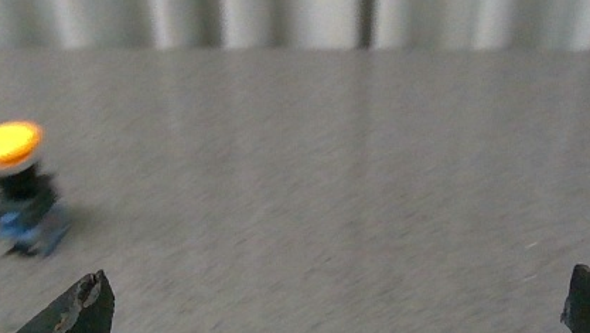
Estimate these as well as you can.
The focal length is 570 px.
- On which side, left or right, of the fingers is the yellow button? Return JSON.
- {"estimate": "left"}
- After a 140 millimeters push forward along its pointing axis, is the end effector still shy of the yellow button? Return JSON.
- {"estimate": true}
